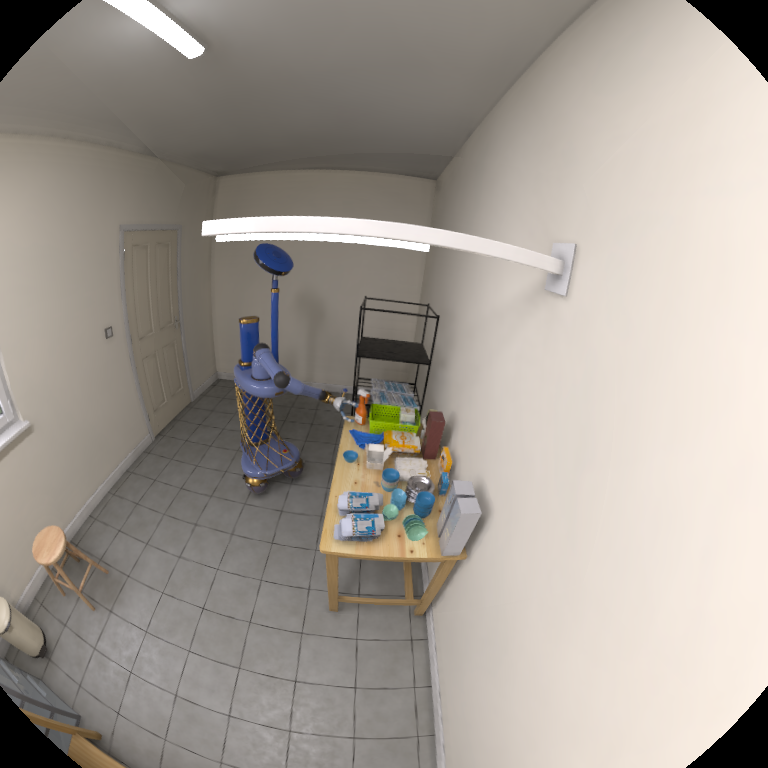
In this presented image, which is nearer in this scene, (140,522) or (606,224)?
(606,224)

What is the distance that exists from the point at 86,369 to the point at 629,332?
2853 millimetres

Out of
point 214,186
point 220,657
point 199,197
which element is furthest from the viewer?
point 214,186

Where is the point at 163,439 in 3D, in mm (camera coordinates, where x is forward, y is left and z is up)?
(2349, 2219, -559)

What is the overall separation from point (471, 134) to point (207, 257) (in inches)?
122.67

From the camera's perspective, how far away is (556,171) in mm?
596

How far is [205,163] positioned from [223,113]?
1.311 meters

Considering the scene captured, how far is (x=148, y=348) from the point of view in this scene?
2157 millimetres

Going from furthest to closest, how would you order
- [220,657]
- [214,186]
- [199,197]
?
[214,186] → [199,197] → [220,657]

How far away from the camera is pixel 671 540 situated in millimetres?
242

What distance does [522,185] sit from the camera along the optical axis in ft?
2.681

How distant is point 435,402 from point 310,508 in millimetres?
1208

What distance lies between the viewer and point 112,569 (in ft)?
3.467

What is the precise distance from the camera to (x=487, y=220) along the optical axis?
3.904 feet

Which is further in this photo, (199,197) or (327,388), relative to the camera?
(327,388)

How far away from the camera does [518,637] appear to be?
532 millimetres

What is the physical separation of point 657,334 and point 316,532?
2077mm

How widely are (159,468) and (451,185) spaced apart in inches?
135.75

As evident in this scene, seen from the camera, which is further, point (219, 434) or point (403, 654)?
point (219, 434)

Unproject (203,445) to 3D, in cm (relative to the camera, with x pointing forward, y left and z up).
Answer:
(241.6, 173.0, -59.0)

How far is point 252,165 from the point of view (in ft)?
7.536

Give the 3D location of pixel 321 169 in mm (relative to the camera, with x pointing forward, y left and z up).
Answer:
(2601, 690, 2369)

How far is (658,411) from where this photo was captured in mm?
329
